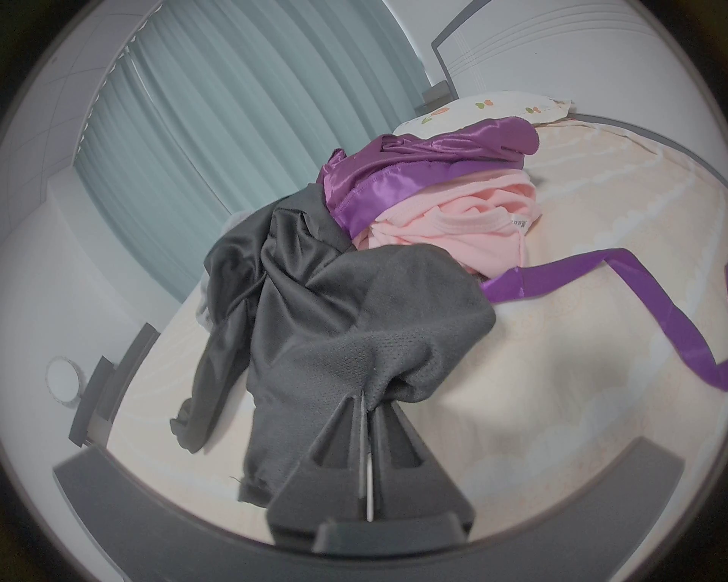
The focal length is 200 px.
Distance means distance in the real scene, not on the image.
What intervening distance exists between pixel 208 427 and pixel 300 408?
0.433ft

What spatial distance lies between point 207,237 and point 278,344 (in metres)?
1.92

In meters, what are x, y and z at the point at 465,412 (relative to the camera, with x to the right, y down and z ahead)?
(0.047, 0.055, 0.075)

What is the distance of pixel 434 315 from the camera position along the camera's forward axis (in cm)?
9.6

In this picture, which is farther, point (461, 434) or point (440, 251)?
point (440, 251)

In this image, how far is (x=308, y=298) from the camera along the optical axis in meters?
0.15

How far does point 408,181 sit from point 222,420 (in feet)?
0.90

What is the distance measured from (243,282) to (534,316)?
10.56 inches

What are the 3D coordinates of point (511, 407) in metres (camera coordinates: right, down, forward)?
(0.065, 0.051, 0.065)

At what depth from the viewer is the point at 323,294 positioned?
156mm

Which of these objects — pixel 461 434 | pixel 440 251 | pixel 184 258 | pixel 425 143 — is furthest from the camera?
pixel 184 258

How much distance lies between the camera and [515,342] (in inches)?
3.27

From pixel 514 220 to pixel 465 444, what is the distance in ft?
0.46

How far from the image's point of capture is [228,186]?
46.21 inches

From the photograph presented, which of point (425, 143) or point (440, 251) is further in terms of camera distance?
point (425, 143)

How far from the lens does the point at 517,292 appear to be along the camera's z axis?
9.6 cm

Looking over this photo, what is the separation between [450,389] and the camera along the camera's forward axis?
0.280ft

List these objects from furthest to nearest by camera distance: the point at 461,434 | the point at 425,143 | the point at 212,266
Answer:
the point at 212,266 > the point at 425,143 > the point at 461,434

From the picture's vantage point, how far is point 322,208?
191mm

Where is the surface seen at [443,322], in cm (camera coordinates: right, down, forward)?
(3.7, 1.5, 8.7)

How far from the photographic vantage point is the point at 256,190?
1229mm

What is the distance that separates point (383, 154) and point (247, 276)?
0.674ft
